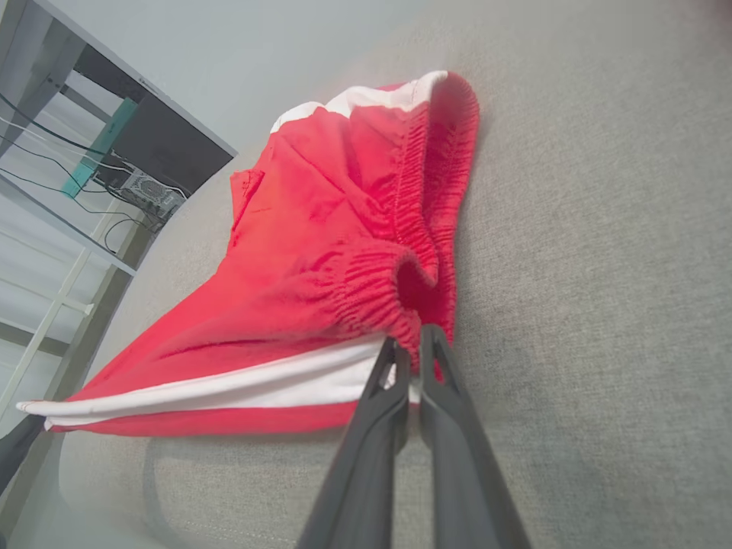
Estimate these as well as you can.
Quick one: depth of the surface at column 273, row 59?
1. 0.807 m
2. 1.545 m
1
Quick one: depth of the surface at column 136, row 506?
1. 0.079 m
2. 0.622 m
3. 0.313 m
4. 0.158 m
3
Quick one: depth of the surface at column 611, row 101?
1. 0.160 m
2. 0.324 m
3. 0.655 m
1
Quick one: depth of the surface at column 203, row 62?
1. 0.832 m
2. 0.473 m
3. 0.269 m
1
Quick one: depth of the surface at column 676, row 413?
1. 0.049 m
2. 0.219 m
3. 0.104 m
3
